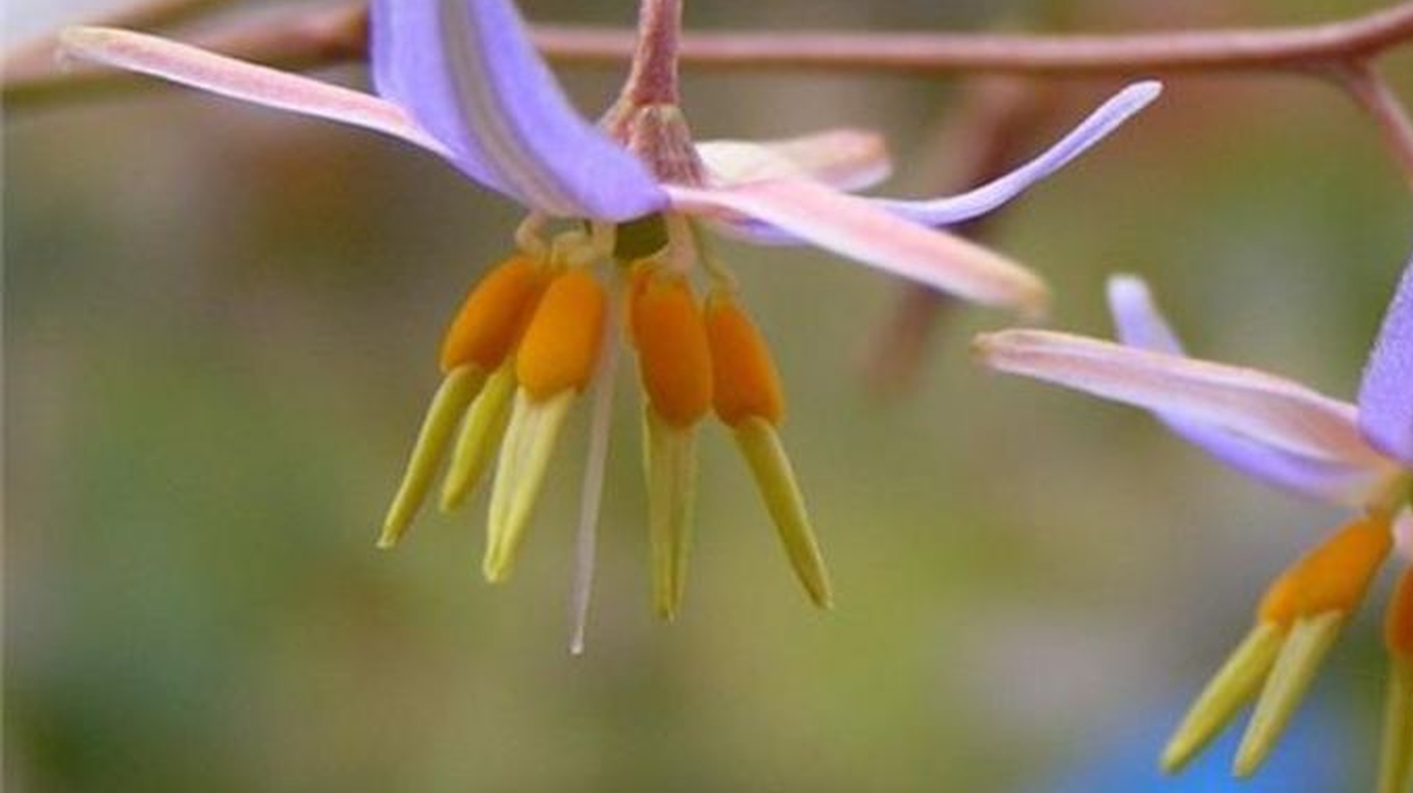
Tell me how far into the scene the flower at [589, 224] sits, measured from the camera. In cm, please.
about 8.0cm
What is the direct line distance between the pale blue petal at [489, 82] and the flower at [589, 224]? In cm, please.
about 0.9cm
